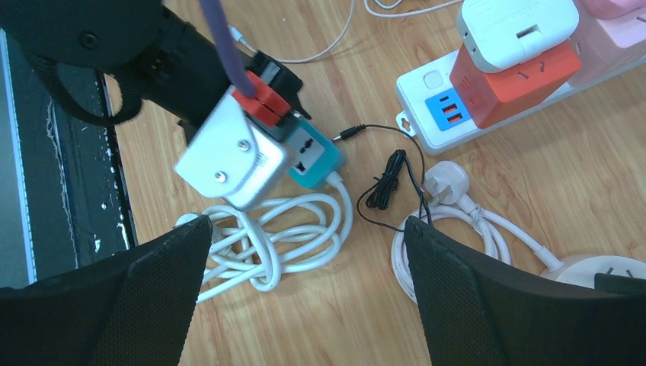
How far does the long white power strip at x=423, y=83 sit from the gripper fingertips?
About 21.4 centimetres

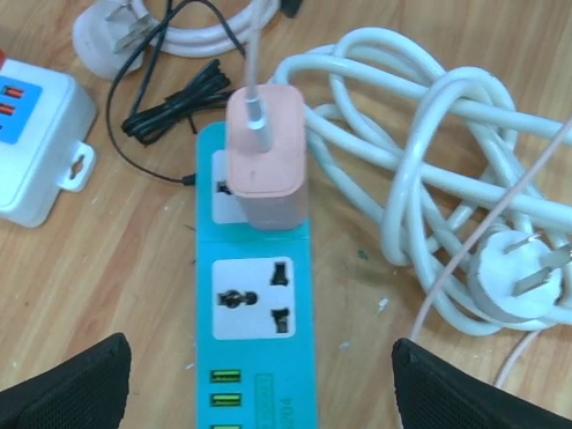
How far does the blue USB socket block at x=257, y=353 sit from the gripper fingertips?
About 5.5 centimetres

